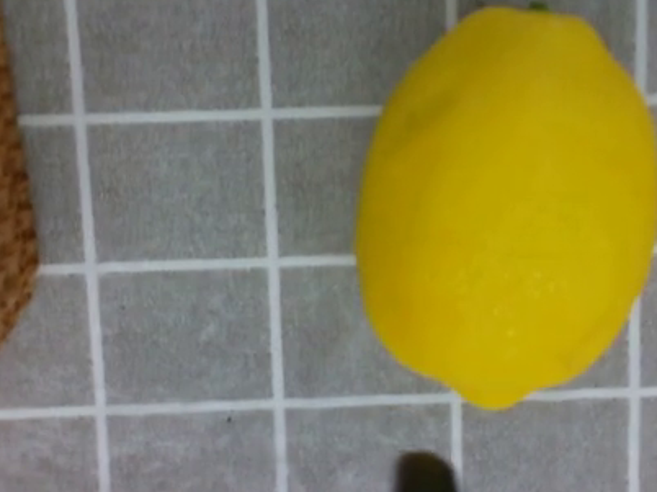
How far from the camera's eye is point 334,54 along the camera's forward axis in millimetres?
246

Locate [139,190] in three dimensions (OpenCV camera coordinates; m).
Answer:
(-0.048, -0.014, 0.251)

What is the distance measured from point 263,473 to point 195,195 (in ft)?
0.247

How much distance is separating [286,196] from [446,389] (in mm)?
65

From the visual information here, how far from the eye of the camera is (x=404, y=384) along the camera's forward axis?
25.7 centimetres

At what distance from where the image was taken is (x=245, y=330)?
10.03 inches

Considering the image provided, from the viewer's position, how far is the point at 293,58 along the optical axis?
24.6 centimetres

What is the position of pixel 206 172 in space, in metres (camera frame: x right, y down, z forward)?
(-0.031, -0.019, 0.250)

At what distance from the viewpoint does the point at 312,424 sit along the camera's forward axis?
0.846 ft

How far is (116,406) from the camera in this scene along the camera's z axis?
258mm

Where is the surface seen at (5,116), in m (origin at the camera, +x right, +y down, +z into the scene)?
(-0.078, -0.031, 0.241)

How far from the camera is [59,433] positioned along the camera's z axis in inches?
10.17

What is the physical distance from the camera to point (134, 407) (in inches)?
10.15

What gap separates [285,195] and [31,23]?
0.074 meters

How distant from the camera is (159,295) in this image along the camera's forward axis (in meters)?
0.254

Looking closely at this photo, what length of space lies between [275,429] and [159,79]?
94mm

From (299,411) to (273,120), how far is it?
0.075 metres

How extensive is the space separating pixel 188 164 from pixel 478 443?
104 millimetres
